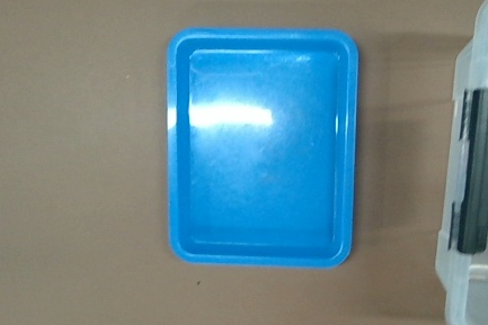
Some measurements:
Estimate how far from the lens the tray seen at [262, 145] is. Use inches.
25.1 inches
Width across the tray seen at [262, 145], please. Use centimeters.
26.3 centimeters
